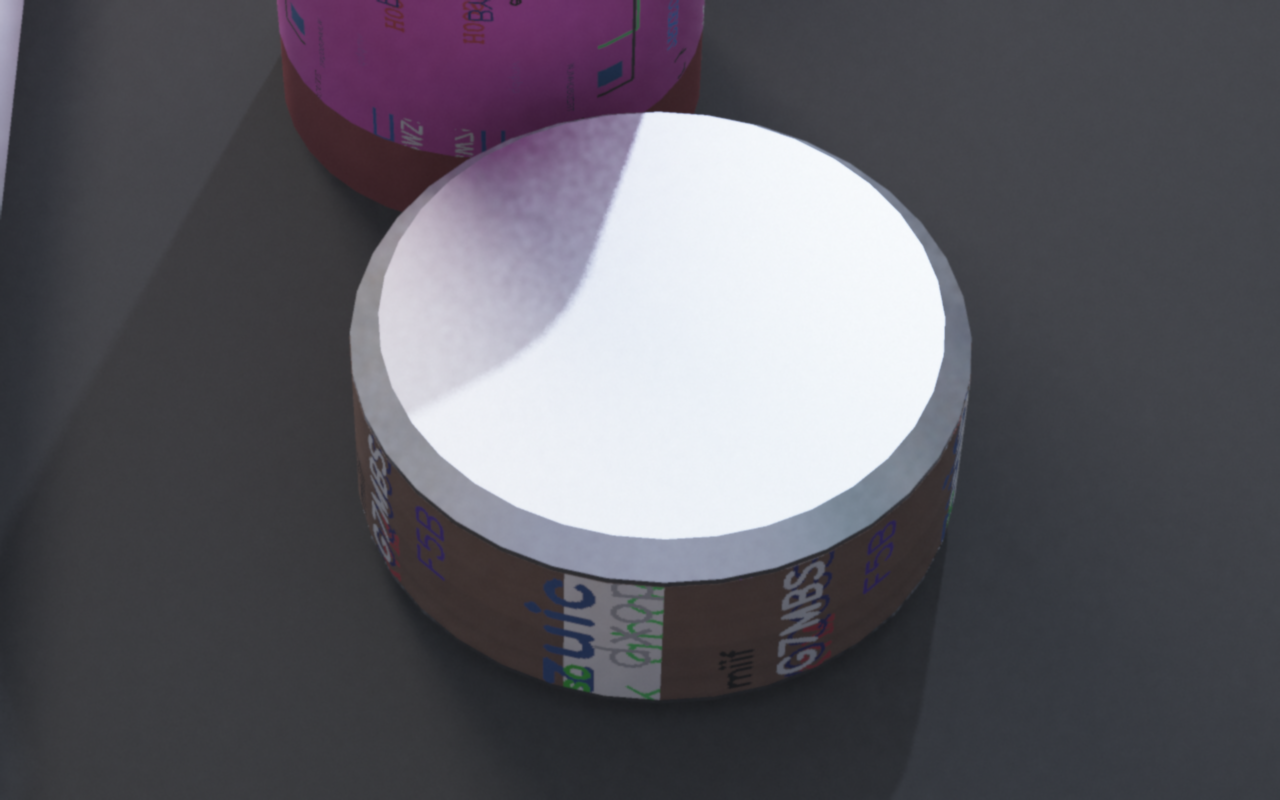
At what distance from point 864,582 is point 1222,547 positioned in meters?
0.060

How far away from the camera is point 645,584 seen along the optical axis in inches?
19.06

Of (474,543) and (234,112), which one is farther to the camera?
(234,112)

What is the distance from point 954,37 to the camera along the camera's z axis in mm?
593

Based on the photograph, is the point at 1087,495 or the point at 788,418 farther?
the point at 1087,495

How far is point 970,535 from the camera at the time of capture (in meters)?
0.529

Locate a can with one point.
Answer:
[658, 405]

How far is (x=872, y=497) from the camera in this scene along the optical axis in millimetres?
491

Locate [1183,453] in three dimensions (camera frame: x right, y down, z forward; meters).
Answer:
(0.078, 0.008, 0.539)

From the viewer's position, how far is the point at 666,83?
561mm

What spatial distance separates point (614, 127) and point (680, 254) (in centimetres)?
2.6

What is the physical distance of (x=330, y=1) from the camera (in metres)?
0.542

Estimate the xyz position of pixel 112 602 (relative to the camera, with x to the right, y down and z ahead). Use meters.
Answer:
(-0.073, 0.028, 0.518)

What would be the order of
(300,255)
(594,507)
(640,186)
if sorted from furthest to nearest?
(300,255) → (640,186) → (594,507)

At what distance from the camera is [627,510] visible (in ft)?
1.594

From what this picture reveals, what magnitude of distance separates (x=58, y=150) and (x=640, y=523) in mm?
137

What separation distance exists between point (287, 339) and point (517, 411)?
0.065 metres

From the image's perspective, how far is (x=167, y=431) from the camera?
538 mm
